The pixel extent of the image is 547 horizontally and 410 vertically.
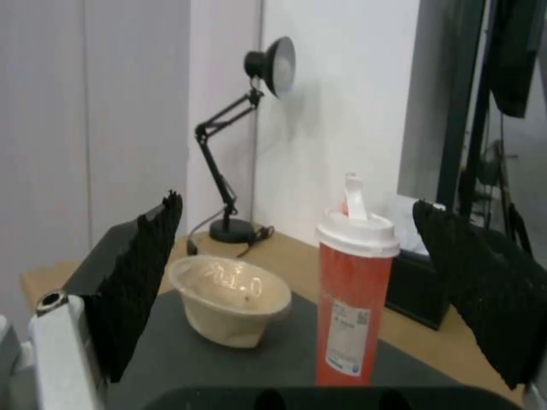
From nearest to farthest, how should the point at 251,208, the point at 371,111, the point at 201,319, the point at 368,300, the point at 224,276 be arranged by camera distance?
the point at 368,300 < the point at 201,319 < the point at 224,276 < the point at 371,111 < the point at 251,208

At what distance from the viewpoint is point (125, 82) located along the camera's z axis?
1032 millimetres

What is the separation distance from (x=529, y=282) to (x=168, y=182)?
1.277 m

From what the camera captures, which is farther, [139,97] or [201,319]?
[139,97]

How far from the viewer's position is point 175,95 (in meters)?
1.194

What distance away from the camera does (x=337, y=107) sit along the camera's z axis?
32.86 inches

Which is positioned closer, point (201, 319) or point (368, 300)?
point (368, 300)

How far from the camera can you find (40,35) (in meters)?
0.833

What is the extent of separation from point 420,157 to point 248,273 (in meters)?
0.593

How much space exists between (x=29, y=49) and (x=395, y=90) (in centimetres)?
105.5

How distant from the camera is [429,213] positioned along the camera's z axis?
0.372 feet

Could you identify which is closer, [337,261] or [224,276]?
[337,261]

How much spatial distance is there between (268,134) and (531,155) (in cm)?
234.4

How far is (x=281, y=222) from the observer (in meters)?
0.997

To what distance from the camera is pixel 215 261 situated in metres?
0.508

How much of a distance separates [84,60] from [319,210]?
875 mm

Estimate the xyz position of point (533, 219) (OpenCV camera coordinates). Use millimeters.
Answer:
(2075, 95, 2191)

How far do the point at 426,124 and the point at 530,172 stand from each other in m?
2.105

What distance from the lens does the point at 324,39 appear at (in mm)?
854

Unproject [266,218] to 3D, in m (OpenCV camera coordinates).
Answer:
(-0.028, 0.043, 1.047)

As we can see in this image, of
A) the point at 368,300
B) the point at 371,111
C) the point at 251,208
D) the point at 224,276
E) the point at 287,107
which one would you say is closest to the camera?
the point at 368,300

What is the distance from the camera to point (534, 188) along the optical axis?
217.4 centimetres

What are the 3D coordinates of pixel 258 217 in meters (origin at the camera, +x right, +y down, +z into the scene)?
(-0.062, 0.041, 1.080)
